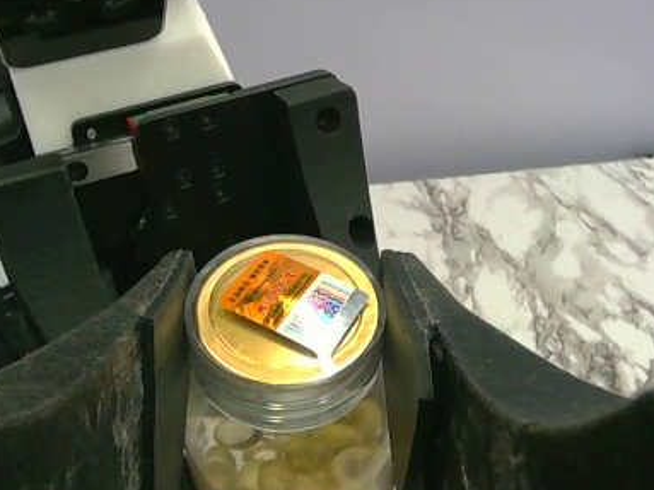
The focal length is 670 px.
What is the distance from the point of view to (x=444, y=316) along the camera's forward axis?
10.4cm

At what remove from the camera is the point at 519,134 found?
838mm

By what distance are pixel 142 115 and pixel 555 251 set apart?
61.4cm

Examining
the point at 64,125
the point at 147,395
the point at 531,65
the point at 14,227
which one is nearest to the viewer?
the point at 147,395

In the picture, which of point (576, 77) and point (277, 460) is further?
point (576, 77)

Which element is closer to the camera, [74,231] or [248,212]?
[74,231]

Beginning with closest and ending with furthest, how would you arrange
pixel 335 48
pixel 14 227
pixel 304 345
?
pixel 304 345, pixel 14 227, pixel 335 48

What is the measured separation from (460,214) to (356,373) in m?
0.65

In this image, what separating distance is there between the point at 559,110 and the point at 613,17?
0.412 feet

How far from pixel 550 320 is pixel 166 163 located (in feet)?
1.76

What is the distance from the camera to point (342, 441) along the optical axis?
146 mm

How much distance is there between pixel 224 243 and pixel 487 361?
12.5cm

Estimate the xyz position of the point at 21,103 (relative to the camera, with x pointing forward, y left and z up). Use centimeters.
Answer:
(17.4, 8.1, 3.8)

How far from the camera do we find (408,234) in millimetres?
720

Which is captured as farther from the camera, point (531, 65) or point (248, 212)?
point (531, 65)

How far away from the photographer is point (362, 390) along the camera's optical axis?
5.19 inches

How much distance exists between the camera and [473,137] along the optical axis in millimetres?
822

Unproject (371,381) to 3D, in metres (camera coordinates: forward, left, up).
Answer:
(0.134, -0.009, -0.026)

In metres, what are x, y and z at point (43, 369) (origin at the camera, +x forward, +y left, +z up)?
(0.085, 0.036, -0.016)

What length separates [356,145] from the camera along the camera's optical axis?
189 mm

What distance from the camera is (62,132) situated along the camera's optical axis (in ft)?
0.59

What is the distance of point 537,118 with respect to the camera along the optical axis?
0.83m

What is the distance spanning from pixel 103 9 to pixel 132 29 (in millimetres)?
14
